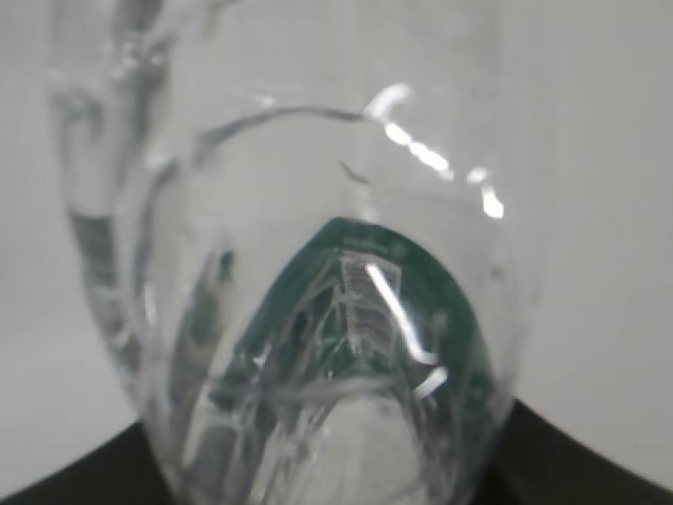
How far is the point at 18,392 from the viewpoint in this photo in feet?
0.870

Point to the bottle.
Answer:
[304, 263]

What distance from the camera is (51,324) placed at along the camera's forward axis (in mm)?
279

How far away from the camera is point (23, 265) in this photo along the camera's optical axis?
25.7 centimetres

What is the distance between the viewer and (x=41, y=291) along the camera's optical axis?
0.885 ft

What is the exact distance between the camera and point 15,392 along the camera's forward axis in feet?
0.863

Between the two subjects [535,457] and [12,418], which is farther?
[12,418]

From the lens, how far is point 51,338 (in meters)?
0.281

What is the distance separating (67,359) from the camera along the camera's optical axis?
29.5cm

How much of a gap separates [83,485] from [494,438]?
54 millimetres

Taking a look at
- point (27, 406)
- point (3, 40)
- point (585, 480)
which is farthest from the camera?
point (27, 406)

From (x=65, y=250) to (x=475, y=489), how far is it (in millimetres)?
270

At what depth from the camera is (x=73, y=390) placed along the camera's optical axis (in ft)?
0.996

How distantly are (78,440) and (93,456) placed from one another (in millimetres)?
290

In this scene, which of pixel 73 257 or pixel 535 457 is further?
pixel 73 257

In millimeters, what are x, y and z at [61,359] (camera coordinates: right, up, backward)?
(-155, -70, -291)

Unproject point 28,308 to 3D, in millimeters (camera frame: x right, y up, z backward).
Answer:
(-157, -38, -264)

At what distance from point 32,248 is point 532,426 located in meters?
0.260
